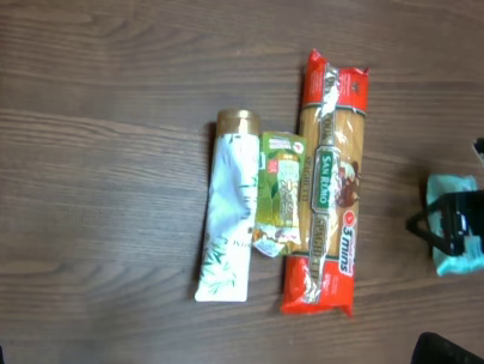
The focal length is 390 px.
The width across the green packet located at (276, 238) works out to 4.3 centimeters.
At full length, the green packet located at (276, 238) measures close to 13.8 centimeters.
